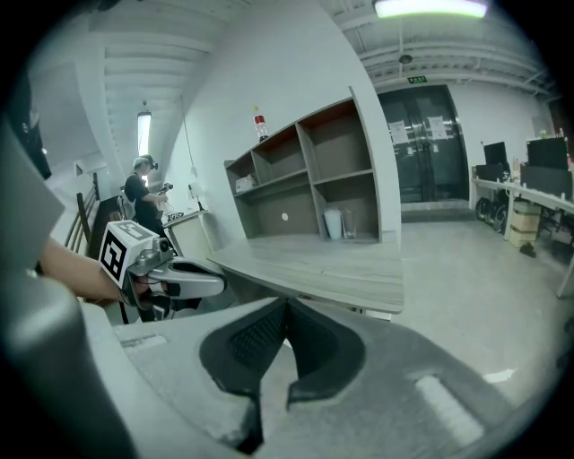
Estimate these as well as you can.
### Find the depth of pixel column 221, row 182.
A) 115.1 cm
B) 79.6 cm
C) 55.0 cm
A) 115.1 cm

### Can you tell how far pixel column 251, row 175 is from the camera?
A) 287.3 cm
B) 88.4 cm
C) 159.4 cm
B) 88.4 cm

### which one is more distant pixel column 305, row 134 or pixel column 218, row 181
A) pixel column 305, row 134
B) pixel column 218, row 181
B) pixel column 218, row 181

### Compute the depth of pixel column 219, row 194 in camera coordinates.
A) 238.2 cm
B) 65.6 cm
C) 125.0 cm
C) 125.0 cm

### What's farther from the viewpoint: pixel column 247, row 257 or pixel column 230, row 186?
A) pixel column 230, row 186
B) pixel column 247, row 257
A) pixel column 230, row 186

### Please estimate how far pixel column 219, row 194 lies from pixel column 221, row 182.
A) 31.8 cm
B) 15.5 cm
B) 15.5 cm

